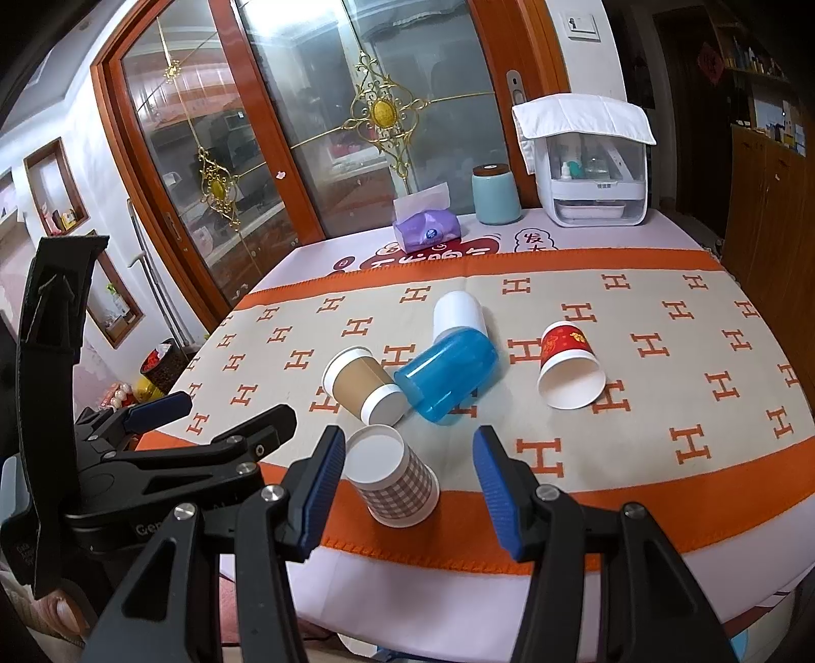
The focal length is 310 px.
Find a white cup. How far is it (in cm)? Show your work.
Position in the image: (458, 311)
Endpoints: (433, 317), (483, 312)
Apparent span = √((483 − 433)² + (317 − 312)²) = 50 px
True span ≈ 6.6 cm
Distance = focal length × true span / apparent span = 310 × 6.6 / 50 = 40.9 cm
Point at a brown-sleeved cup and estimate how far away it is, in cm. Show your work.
Position in the image: (364, 380)
Endpoints: (334, 358), (397, 421)
Apparent span = √((397 − 334)² + (421 − 358)²) = 89 px
True span ≈ 10.3 cm
Distance = focal length × true span / apparent span = 310 × 10.3 / 89 = 35.9 cm
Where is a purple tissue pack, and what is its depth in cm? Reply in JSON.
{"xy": [428, 230], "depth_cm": 64.8}
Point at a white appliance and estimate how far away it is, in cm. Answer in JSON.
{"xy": [596, 169], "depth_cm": 49.0}
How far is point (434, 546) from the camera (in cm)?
23.7
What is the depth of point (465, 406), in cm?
34.2
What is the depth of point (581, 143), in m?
0.469
